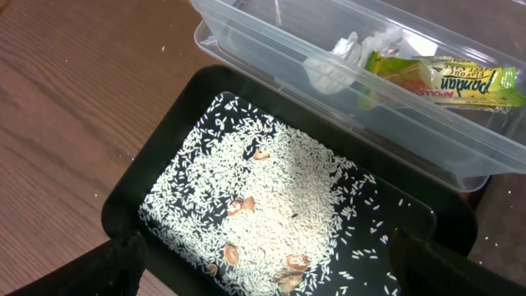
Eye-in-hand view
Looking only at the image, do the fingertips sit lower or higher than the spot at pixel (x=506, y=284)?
higher

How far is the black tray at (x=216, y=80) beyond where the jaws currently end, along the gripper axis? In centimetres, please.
20.6 centimetres

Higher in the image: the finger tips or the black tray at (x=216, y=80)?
the black tray at (x=216, y=80)

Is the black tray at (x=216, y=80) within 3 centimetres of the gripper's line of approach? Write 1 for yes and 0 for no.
0

